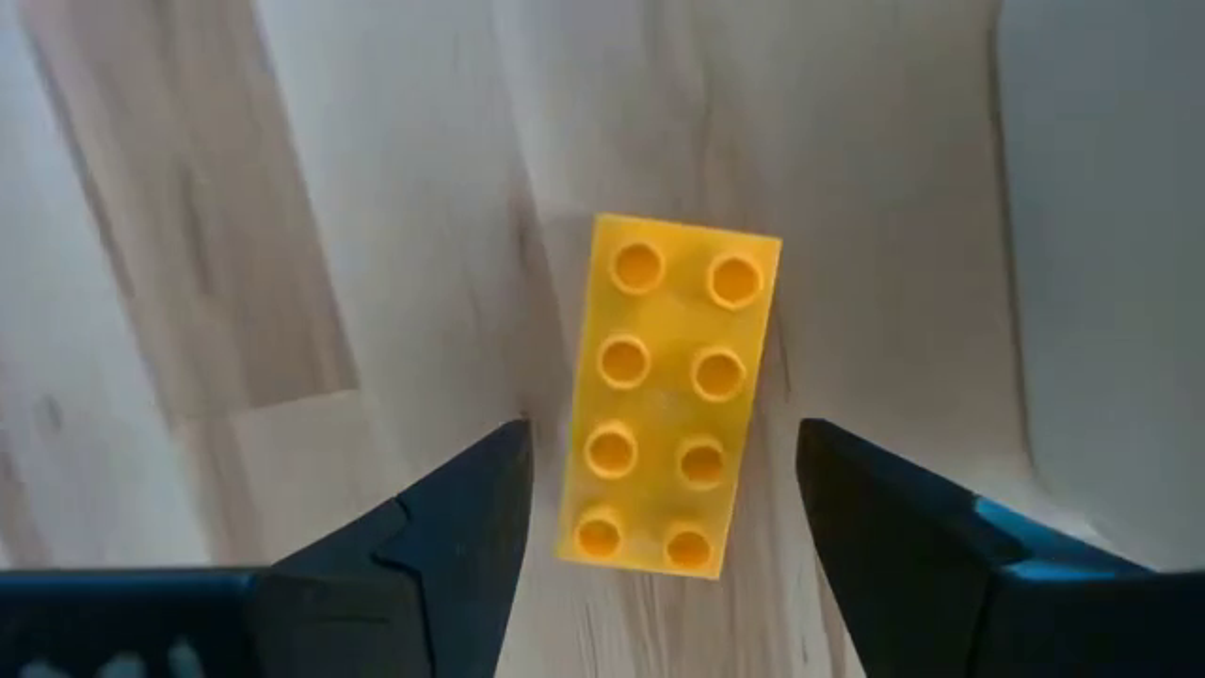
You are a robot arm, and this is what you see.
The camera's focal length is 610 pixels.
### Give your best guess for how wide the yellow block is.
About 3.0 cm, judging by the image.

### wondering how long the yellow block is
It measures roughly 6.1 cm.

